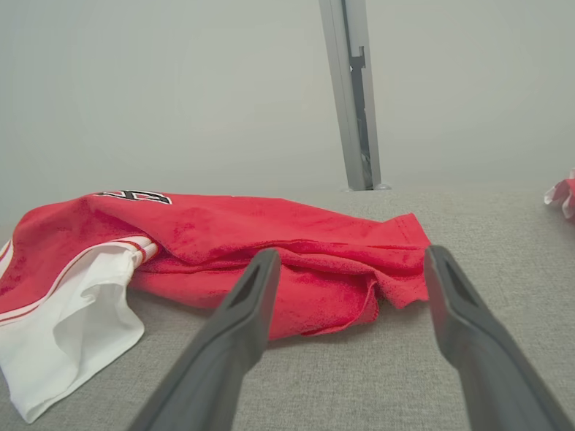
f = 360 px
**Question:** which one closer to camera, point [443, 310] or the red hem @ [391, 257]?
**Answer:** point [443, 310]

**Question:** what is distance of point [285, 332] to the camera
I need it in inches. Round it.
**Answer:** 8 inches

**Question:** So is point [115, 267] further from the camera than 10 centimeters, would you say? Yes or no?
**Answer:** yes

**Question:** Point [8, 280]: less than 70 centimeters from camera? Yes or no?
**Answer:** yes

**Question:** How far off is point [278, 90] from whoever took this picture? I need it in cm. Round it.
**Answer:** 68 centimeters

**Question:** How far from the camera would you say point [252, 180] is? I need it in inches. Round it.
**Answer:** 31 inches

